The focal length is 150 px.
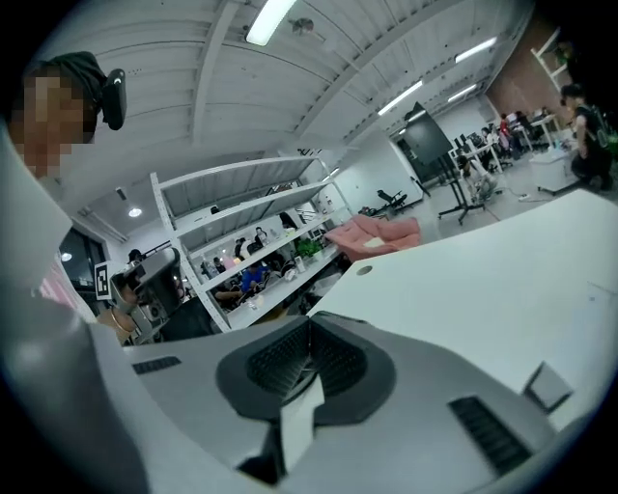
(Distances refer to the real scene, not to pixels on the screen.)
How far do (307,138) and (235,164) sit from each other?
2326 millimetres

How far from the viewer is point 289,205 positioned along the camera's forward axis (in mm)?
1996

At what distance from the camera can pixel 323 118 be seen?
244.5cm

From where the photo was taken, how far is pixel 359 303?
1.107ft

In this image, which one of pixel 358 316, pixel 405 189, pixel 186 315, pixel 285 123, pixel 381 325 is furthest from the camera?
pixel 405 189

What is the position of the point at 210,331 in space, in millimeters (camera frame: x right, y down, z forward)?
(-847, 755, 1001)

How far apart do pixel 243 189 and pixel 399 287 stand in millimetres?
1893

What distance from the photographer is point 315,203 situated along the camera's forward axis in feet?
7.720

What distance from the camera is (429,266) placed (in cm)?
29.9

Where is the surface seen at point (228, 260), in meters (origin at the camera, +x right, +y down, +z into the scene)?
(-0.621, 0.133, 1.027)

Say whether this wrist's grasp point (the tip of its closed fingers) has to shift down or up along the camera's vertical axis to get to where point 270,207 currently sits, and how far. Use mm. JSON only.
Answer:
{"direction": "up", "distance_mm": 462}

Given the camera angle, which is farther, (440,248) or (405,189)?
(405,189)

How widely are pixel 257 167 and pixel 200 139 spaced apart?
1011 mm

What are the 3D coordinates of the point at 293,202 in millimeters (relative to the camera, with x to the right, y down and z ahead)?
(-225, -561, 1915)

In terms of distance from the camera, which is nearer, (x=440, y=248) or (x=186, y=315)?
(x=440, y=248)

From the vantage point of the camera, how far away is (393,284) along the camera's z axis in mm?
327

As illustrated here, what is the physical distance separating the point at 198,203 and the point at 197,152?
2.889ft

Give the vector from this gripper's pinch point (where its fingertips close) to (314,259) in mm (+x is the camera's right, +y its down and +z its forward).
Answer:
(55, 111, 1431)

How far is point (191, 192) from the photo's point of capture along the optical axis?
1098mm

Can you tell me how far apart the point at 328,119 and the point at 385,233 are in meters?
2.821

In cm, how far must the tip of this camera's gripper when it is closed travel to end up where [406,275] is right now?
33.4

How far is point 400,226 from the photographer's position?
51.19 inches

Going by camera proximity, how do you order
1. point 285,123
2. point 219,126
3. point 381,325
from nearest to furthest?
point 381,325
point 219,126
point 285,123

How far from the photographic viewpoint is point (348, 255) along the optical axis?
131.8 centimetres

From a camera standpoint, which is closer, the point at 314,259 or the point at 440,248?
the point at 440,248

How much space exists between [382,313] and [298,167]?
6.886ft

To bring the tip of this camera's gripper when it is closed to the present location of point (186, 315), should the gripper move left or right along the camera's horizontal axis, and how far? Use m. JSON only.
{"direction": "left", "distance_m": 1.071}
